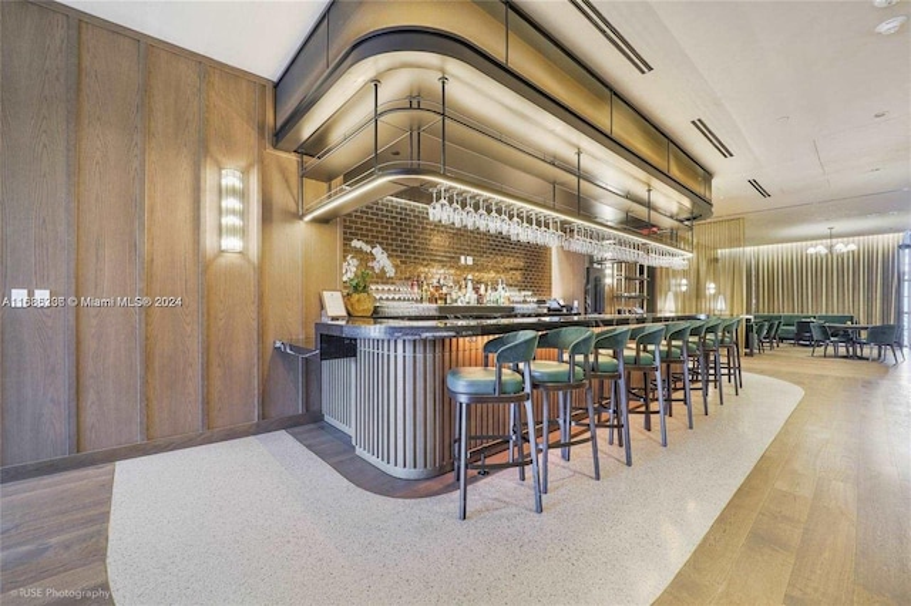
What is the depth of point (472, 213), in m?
3.736
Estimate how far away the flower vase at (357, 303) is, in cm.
452.3
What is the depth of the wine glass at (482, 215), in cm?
385.0
